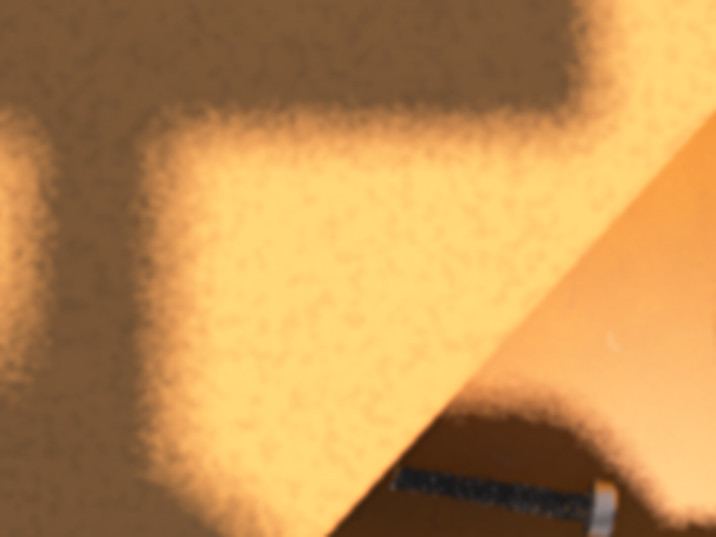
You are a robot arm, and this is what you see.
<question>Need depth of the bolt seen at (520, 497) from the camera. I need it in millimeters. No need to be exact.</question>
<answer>147 millimetres</answer>
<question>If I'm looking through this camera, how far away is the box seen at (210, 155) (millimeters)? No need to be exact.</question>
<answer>87 millimetres</answer>
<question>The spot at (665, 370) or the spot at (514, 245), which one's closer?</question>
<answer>the spot at (514, 245)</answer>
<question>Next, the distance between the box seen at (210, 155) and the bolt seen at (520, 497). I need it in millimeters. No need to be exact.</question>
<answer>85 millimetres</answer>
